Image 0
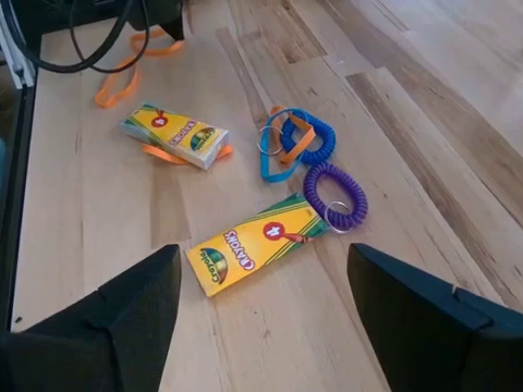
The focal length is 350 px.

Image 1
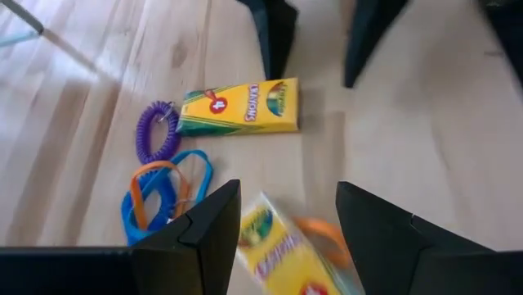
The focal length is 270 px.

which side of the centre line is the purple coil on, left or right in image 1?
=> Left
